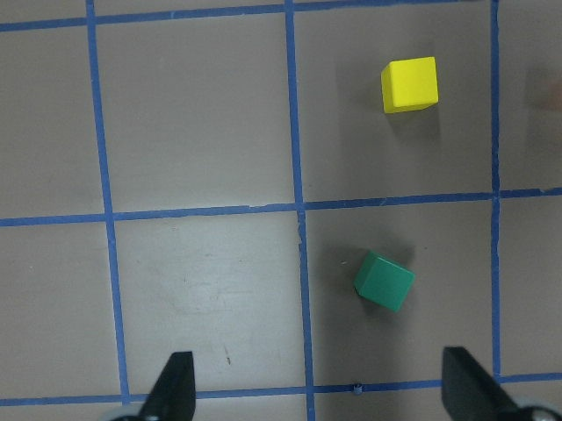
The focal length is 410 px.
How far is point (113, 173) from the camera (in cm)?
50.5
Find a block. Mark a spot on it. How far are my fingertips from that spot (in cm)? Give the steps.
Where the fingertips would meet: pixel (314, 358), depth: about 16.0 cm
Block: pixel (408, 81), depth: about 44.1 cm
Forward = object depth - fingertip depth = 44.1 - 16.0 = 28.1 cm
Right of the fingertips: about 12.3 cm
Down from the fingertips: about -20.0 cm
Straight-line distance = sqrt(forward^2 + right^2 + down^2) = sqrt(28.1^2 + 12.3^2 + (-20.0)^2) = 36.6 cm
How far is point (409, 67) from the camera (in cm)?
44.0
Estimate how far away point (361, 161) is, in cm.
50.0
